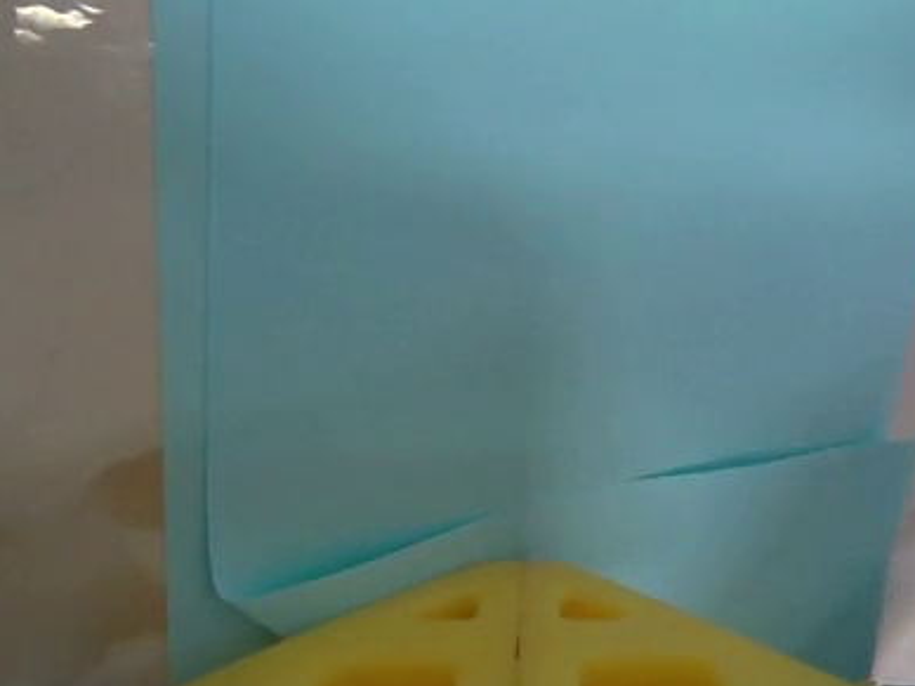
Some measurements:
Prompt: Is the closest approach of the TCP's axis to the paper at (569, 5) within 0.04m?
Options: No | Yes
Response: No

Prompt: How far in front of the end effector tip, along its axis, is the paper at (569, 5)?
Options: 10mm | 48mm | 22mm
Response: 10mm

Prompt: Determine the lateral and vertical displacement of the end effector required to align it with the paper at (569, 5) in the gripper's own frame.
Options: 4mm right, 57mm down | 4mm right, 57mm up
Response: 4mm right, 57mm up

